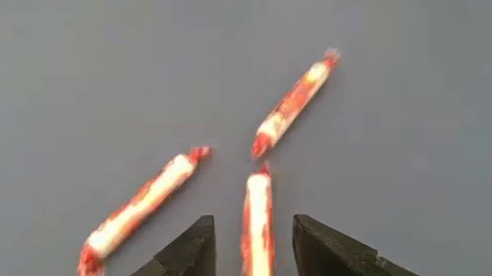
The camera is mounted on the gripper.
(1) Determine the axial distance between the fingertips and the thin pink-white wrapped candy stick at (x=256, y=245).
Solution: 0.031 m
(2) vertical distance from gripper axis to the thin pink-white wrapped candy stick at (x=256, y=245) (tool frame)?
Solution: down 0.023 m
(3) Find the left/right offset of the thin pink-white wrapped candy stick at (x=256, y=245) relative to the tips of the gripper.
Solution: right 0.005 m
